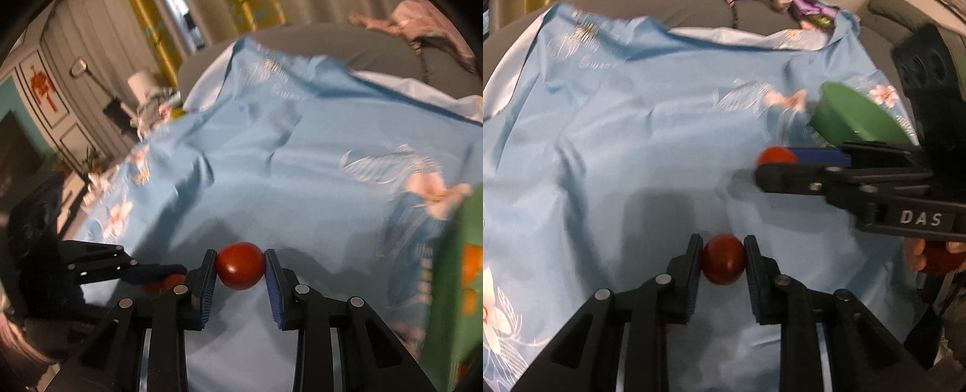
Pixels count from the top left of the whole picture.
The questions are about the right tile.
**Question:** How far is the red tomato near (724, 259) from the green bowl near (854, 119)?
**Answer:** 37 centimeters

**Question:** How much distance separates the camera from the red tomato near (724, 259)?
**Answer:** 11 centimeters

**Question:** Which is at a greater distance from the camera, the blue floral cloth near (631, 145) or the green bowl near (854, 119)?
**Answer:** the green bowl

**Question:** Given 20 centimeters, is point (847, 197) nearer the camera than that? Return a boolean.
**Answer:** true

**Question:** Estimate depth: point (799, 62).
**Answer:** 43 centimeters

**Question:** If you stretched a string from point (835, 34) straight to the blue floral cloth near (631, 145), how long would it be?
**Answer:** 71 centimeters

